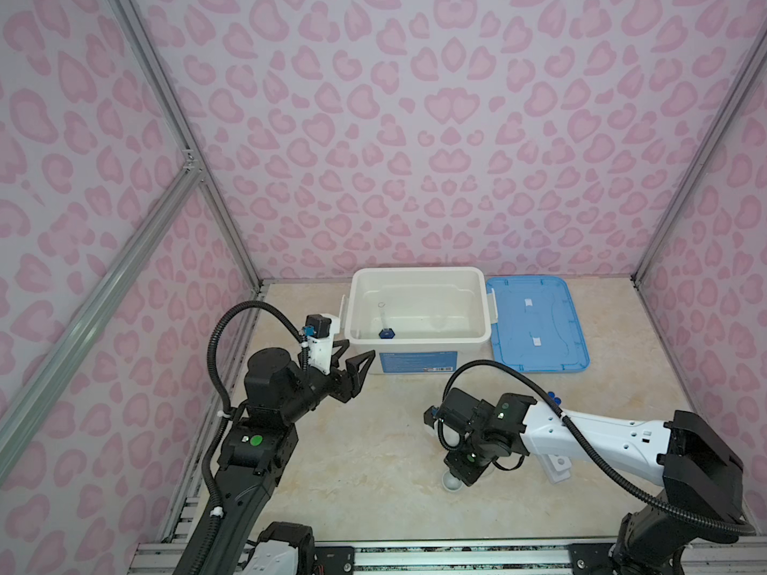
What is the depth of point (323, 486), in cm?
84.7
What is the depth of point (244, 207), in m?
1.069
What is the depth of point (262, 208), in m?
1.074
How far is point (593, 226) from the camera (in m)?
1.130
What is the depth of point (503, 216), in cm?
110.5
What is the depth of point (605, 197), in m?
1.059
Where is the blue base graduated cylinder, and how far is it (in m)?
(386, 333), 1.089 m
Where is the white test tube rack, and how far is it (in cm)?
(558, 466), 82.6 cm
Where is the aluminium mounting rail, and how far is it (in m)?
(415, 573), 0.749 m
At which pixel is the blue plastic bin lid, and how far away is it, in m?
(537, 328), 1.106 m
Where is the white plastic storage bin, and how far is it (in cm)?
(421, 320), 112.5 cm
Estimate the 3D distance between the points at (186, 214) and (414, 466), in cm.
78.1
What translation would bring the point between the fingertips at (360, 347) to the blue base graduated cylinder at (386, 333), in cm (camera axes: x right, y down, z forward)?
1.0, -0.9, 35.7
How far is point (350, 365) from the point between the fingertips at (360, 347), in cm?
8.9
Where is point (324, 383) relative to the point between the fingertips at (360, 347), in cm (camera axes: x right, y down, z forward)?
-4.2, 4.9, -9.6
